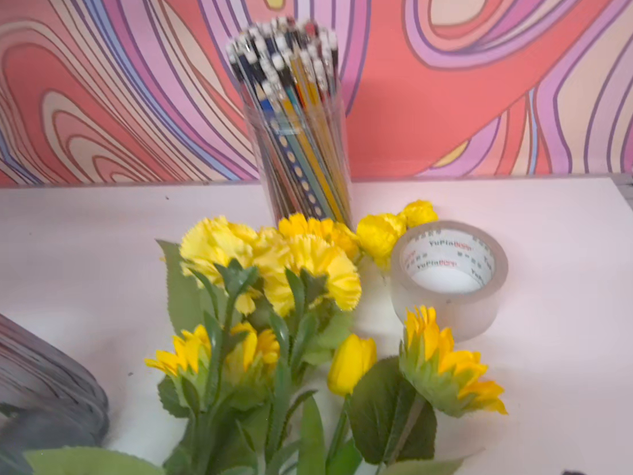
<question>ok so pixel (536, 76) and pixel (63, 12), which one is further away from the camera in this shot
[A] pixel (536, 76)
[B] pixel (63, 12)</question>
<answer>B</answer>
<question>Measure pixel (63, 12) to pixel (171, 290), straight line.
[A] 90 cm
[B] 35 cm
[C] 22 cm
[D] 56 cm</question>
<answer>B</answer>
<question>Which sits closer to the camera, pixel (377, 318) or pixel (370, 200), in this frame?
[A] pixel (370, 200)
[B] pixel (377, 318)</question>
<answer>B</answer>
